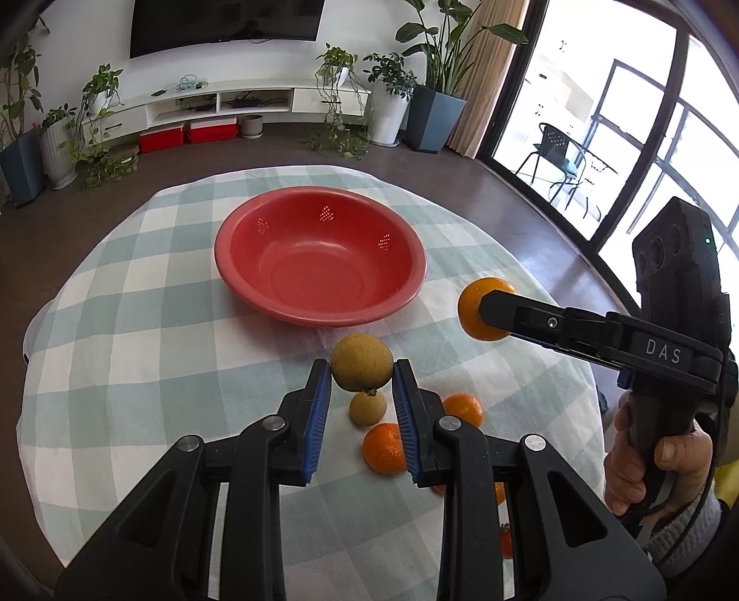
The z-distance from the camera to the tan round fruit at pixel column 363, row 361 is 11 centimeters.
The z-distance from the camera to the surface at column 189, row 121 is 144 centimeters.
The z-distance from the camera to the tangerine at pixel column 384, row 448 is 17 centimeters.
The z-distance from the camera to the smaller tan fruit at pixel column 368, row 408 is 20 centimeters.
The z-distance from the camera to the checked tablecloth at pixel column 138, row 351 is 19 centimeters.
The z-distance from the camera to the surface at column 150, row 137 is 133 centimeters.
